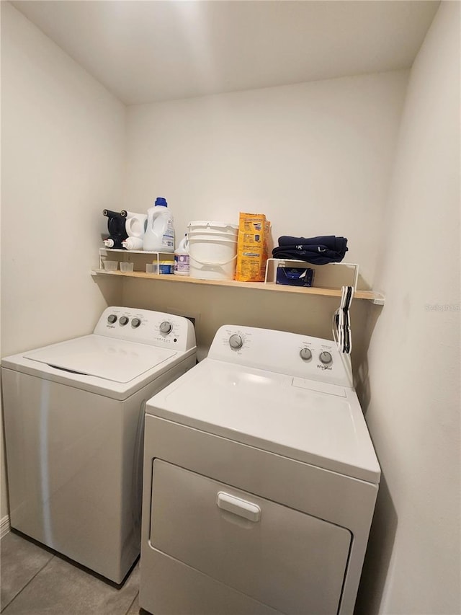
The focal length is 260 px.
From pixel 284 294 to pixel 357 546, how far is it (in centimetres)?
106

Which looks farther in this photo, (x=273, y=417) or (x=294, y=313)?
(x=294, y=313)

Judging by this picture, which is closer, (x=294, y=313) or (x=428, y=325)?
(x=428, y=325)

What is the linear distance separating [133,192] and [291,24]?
1.19 m

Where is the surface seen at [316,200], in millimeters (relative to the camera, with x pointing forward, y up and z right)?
(1383, 568, 456)

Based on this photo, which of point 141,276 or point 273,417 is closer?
point 273,417

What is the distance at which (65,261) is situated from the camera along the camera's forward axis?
1386 mm

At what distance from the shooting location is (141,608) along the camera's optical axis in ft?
3.43

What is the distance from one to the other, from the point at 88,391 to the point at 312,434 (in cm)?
81

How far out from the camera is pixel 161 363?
122 cm

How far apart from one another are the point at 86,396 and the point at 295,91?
1742mm

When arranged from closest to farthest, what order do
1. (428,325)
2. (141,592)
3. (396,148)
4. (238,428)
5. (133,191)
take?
(428,325) < (238,428) < (141,592) < (396,148) < (133,191)

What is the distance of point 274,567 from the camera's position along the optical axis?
30.5 inches

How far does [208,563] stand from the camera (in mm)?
852

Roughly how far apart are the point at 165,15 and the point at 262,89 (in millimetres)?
579

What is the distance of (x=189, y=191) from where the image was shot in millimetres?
1606

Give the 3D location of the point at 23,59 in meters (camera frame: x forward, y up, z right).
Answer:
(1.09, 1.03, -0.86)

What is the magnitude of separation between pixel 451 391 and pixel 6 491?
1810 millimetres

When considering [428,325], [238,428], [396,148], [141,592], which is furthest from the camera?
[396,148]

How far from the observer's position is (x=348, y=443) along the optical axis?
756mm

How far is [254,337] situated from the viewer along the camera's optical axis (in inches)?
50.4

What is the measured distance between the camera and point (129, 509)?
1053mm

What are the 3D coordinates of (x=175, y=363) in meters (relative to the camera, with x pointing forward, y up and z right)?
(1.28, -0.27, -0.27)
